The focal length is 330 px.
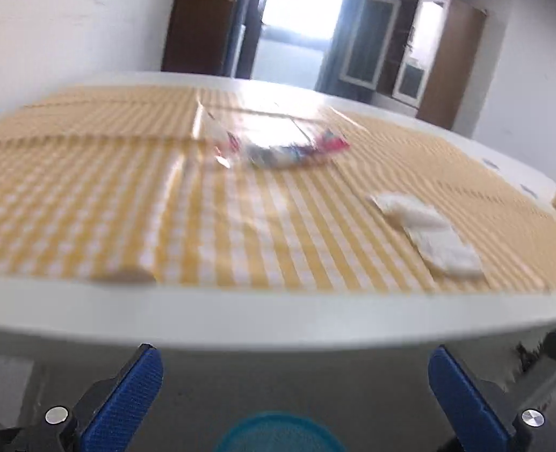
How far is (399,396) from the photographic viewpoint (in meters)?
0.93

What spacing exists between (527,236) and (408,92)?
2578 millimetres

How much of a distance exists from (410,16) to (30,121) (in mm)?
3310

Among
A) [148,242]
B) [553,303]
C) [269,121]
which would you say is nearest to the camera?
[148,242]

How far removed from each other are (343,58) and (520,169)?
2582mm

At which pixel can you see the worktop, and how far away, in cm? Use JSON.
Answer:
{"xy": [237, 316], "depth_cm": 16.7}

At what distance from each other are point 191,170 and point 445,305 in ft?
0.84

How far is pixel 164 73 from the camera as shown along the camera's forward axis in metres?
1.02

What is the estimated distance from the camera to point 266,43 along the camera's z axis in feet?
10.81

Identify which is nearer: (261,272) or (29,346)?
(29,346)

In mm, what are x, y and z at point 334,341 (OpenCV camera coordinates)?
(30, 60, 165)

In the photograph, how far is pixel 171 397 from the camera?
31.38 inches

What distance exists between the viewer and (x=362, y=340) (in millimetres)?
168

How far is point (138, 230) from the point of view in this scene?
0.21 meters

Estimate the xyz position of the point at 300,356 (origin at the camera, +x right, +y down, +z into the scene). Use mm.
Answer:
(11, 65, 157)

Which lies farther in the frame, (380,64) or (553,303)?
(380,64)

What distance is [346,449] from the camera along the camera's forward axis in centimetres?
74.7

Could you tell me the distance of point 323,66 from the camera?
10.827 ft
